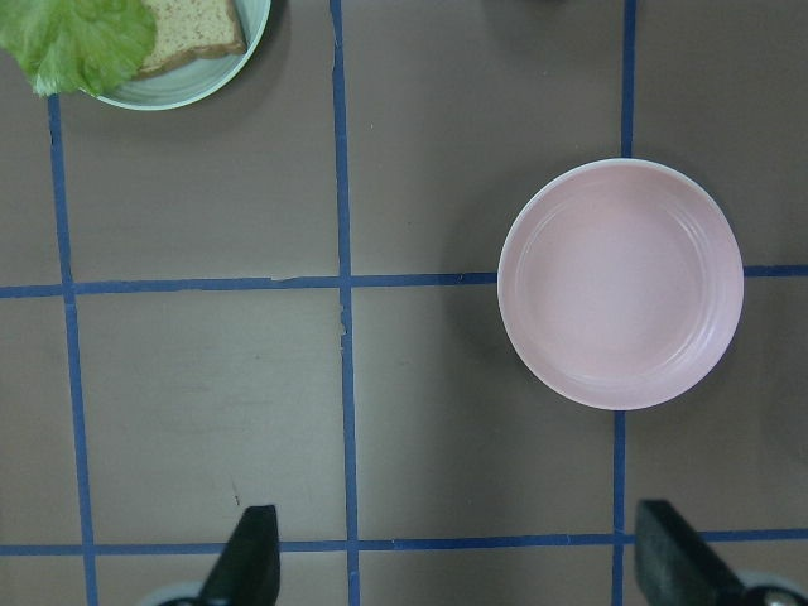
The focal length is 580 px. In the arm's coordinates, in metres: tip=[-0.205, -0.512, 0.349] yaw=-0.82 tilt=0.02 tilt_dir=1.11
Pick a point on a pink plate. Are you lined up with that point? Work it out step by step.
Pink plate: at (621, 280)
Going straight down, the gripper lands at: (424, 333)
Gap right in the image ≈ 0.170 m
Gap up in the image ≈ 0.046 m
Image right, in the arm's axes = (cos(yaw), sin(yaw)) = (cos(-0.82), sin(-0.82)) = (0.682, -0.731)
Image up, in the arm's axes = (-sin(yaw), cos(yaw)) = (0.731, 0.682)
Move = gap right × image right + gap up × image up = 0.170 × (0.682, -0.731) + 0.046 × (0.731, 0.682) = (0.150, -0.093) m
New position = tip + move = (-0.205, -0.512) + (0.150, -0.093) = (-0.055, -0.605) m
Length of the move = √(0.150² + (-0.093)²) = 0.176 m
Lined up (within 0.02 m)? 0.176 ≥ 0.02, so no
